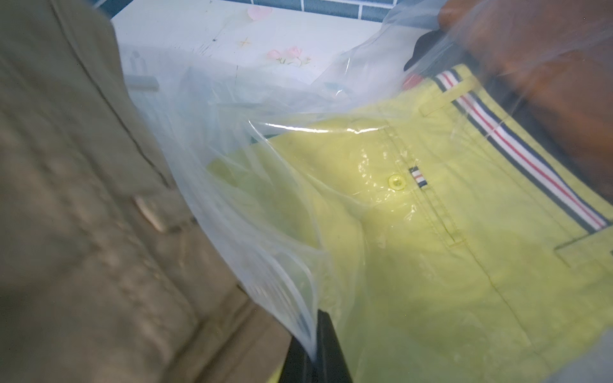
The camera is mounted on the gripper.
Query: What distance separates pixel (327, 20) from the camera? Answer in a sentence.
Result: Pixel (327, 20) has a depth from the camera of 41.5 centimetres.
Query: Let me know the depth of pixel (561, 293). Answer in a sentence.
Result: The camera is separated from pixel (561, 293) by 13.9 centimetres.
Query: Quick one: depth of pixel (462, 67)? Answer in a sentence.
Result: Along the camera's viewing axis, pixel (462, 67) is 22.5 centimetres out.
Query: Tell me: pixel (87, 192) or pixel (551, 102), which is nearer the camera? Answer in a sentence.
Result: Of pixel (87, 192) and pixel (551, 102), nearest the camera position is pixel (87, 192).
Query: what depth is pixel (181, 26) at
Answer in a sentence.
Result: In camera coordinates, pixel (181, 26) has a depth of 43.9 centimetres.
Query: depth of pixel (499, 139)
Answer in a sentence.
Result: From the lens, pixel (499, 139) is about 19.4 centimetres away.
